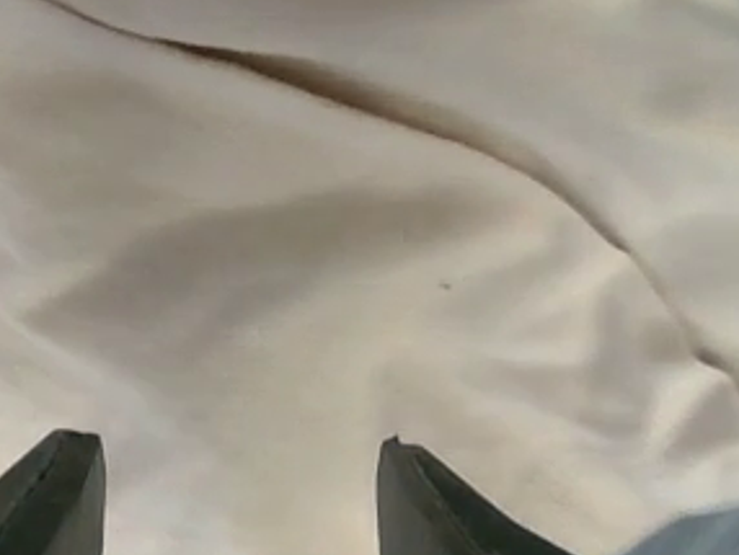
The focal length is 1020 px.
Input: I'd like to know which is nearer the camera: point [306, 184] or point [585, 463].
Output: point [306, 184]
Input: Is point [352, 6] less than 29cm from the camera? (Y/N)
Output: Y
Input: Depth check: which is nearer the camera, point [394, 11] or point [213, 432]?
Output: point [394, 11]
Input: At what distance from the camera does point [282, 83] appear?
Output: 16.5cm
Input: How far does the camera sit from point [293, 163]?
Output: 17.5cm
